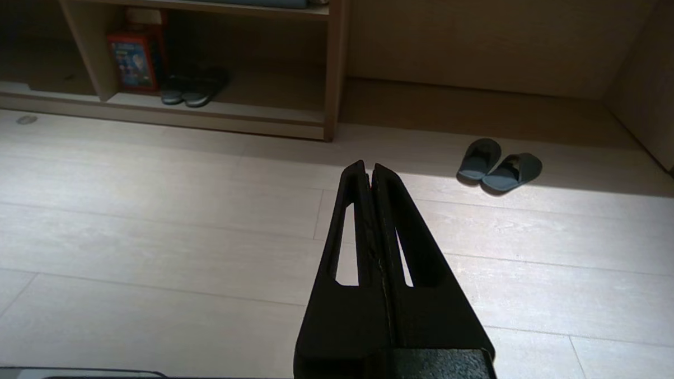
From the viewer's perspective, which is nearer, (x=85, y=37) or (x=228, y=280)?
(x=228, y=280)

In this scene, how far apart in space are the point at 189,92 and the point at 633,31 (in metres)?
1.700

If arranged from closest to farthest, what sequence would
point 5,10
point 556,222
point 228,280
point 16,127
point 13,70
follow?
point 228,280
point 556,222
point 16,127
point 13,70
point 5,10

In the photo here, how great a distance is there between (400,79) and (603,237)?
3.290 feet

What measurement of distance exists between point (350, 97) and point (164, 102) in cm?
70.4

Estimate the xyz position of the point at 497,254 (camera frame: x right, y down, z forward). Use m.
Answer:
(0.417, 0.169, 0.938)

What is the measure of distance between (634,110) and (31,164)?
6.932ft

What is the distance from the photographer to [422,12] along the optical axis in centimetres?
143.5

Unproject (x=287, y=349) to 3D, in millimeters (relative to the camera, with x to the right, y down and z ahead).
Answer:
(-98, 314, 715)

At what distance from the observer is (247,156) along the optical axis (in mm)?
1191

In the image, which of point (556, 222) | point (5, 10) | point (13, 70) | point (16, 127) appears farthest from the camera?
point (5, 10)

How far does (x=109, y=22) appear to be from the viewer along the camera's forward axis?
122.2 centimetres

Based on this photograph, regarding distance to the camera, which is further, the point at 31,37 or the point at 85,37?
the point at 31,37

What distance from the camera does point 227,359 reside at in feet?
2.340

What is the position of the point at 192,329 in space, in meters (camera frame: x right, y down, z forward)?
(-0.300, 0.290, 0.754)

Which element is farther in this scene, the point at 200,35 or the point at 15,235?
the point at 200,35

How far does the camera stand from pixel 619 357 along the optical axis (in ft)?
2.453

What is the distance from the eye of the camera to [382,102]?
1.491 metres

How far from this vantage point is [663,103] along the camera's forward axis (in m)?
1.244

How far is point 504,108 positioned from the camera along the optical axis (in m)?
1.497

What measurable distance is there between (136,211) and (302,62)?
3.014 feet

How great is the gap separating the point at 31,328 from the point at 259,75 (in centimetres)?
107.6

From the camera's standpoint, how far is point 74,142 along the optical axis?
3.909 ft
